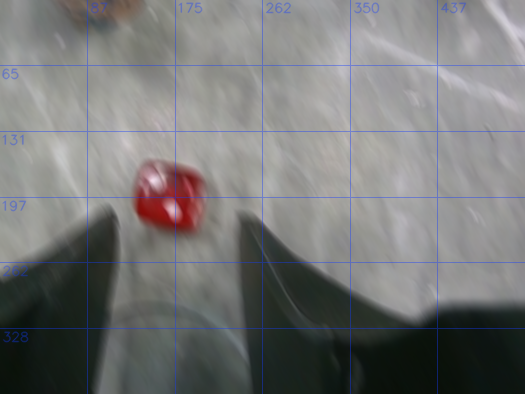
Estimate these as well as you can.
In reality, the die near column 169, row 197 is 21 millimeters wide.
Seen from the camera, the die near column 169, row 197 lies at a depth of 147 millimeters.
